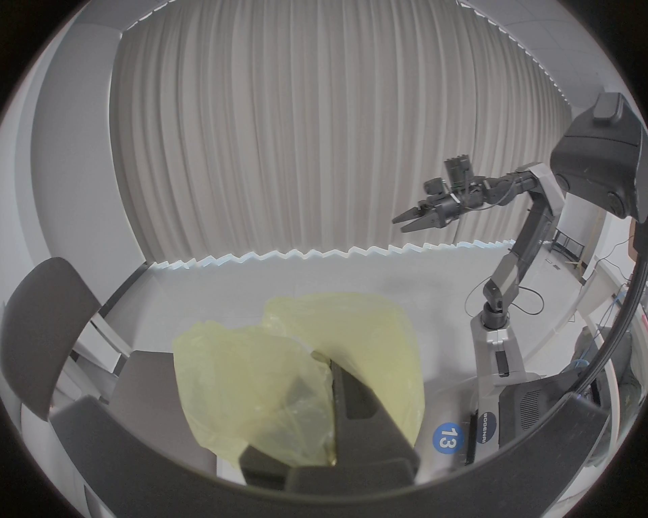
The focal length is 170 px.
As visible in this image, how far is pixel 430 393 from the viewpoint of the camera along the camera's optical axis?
1.947ft

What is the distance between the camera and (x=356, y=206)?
4.570 ft

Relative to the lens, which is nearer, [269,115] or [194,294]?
[269,115]

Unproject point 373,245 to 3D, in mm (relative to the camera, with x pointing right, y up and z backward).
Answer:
(457, 139, -1607)

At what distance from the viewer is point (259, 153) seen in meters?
1.157

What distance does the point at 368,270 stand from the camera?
4.597 feet

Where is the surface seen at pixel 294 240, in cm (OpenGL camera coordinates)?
(-26.8, 17.0, -155.7)

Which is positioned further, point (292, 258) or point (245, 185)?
point (292, 258)

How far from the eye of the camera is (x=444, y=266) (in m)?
1.398

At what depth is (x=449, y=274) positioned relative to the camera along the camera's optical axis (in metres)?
1.311

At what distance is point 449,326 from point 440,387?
409mm

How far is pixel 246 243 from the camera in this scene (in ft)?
5.009

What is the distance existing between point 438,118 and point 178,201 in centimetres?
224.0

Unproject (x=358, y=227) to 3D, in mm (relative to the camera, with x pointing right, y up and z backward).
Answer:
(301, 286, -1500)

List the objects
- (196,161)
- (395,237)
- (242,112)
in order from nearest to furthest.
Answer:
(242,112) < (196,161) < (395,237)

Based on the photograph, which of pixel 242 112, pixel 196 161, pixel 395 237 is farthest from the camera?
pixel 395 237

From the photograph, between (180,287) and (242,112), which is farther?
(180,287)

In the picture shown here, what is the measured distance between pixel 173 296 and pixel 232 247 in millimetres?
675

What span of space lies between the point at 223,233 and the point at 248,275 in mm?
484

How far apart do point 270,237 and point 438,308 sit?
144.2cm

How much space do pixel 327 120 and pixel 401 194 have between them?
81.3 centimetres

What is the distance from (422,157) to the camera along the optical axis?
1.150 meters

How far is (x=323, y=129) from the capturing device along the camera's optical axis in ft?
3.509
